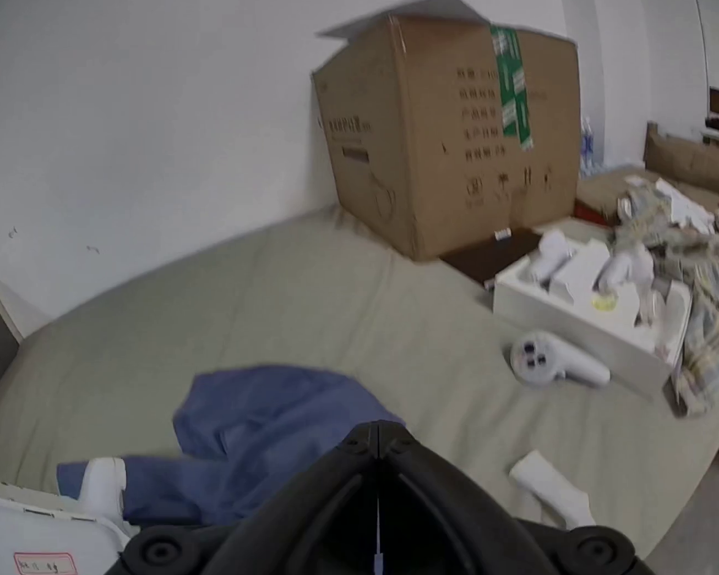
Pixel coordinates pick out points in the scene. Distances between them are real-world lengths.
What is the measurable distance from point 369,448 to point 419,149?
54.4 cm

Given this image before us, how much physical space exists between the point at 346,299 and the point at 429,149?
0.317 m

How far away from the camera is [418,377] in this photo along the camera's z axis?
0.382 metres

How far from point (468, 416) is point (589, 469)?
150mm

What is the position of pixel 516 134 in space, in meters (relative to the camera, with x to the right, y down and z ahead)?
(0.332, -0.333, 0.566)

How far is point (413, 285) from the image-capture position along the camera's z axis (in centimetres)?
56.9

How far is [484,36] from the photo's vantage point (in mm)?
447

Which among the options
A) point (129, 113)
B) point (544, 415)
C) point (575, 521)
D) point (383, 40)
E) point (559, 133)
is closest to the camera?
point (575, 521)

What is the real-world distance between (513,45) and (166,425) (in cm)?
92.6

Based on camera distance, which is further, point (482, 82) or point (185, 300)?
point (185, 300)

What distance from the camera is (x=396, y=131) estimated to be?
1.748ft

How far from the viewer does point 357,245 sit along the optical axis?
0.767m

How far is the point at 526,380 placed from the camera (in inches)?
13.34

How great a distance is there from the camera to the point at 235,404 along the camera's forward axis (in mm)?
373

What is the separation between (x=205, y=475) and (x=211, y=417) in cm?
9.4

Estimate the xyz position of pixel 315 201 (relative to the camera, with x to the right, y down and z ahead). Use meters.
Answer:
(-0.164, -0.315, 1.115)

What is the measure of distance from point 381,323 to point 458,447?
0.237m

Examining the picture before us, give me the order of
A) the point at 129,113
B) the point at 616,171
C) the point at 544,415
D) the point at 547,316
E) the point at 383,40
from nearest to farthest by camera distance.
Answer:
the point at 544,415, the point at 547,316, the point at 383,40, the point at 129,113, the point at 616,171

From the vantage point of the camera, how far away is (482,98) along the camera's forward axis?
510 mm

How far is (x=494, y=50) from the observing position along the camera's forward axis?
1.529ft

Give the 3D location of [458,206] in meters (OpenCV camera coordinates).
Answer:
(0.201, -0.167, 0.607)

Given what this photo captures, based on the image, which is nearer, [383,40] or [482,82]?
[383,40]

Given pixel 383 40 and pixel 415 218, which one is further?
pixel 415 218
